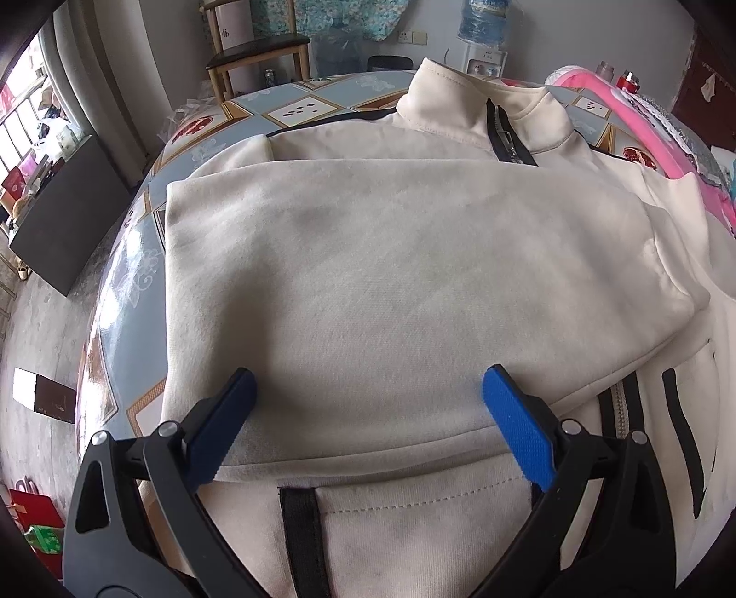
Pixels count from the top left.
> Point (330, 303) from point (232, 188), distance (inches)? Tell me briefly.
4.3 in
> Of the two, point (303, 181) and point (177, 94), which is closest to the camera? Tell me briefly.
Point (303, 181), it seems.
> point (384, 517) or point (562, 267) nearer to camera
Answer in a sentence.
Point (384, 517) is closer.
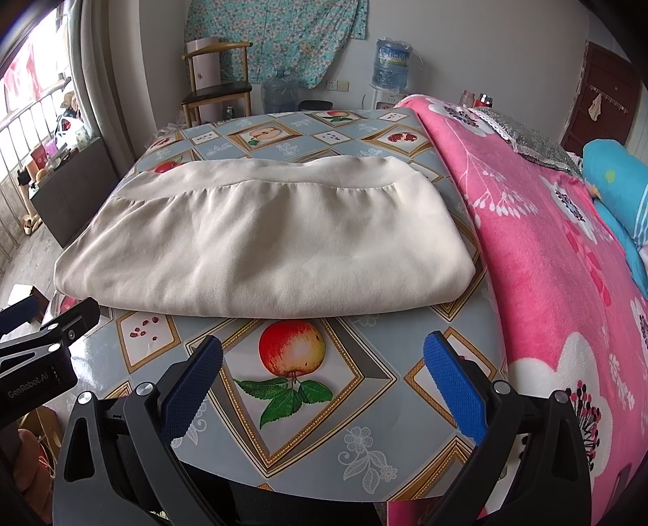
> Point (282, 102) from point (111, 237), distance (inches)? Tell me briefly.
66.8 in
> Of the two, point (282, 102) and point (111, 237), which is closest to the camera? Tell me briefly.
Point (111, 237), it seems.
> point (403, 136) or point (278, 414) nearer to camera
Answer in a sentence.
Point (278, 414) is closer.
